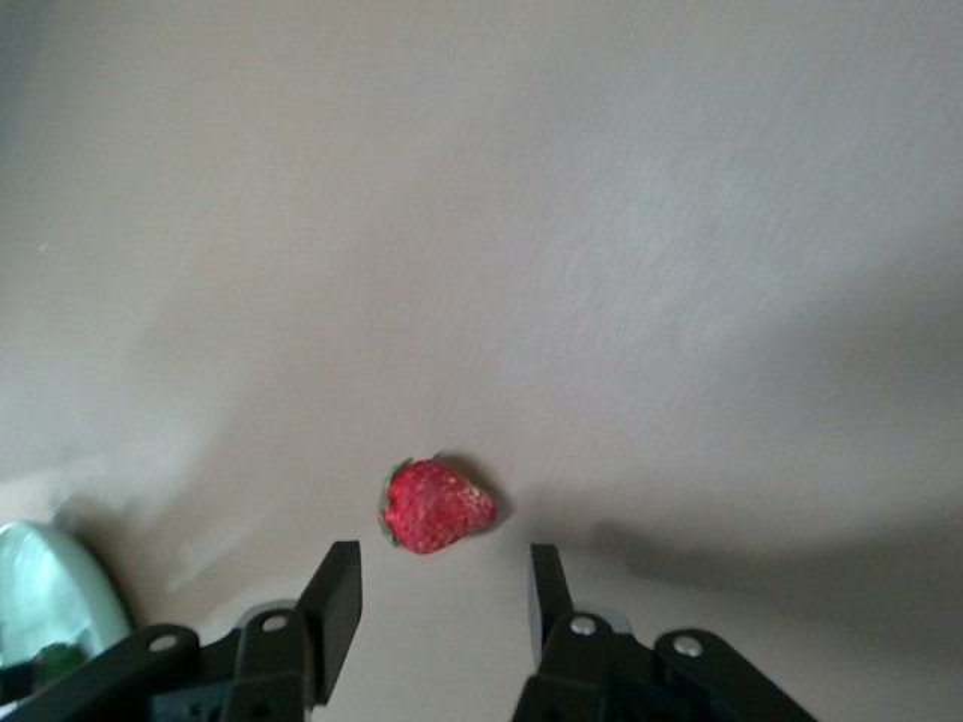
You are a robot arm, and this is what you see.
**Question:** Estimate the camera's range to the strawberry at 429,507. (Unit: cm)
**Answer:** 18.8

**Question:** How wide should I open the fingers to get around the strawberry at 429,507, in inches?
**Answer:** 1.3

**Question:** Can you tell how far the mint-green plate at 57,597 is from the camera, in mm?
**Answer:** 380

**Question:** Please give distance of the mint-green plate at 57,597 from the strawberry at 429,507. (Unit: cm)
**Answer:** 34.4

